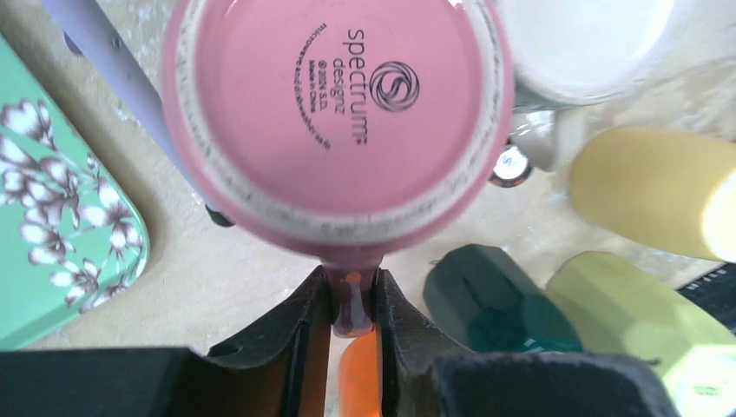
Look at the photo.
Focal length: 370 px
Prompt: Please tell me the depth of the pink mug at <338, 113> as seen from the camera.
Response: 86 mm

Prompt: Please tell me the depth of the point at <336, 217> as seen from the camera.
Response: 86 mm

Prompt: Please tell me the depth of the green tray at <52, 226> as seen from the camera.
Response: 256 mm

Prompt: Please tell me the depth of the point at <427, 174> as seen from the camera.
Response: 89 mm

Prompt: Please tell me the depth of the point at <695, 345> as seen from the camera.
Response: 212 mm

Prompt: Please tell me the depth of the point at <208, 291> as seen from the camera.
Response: 286 mm

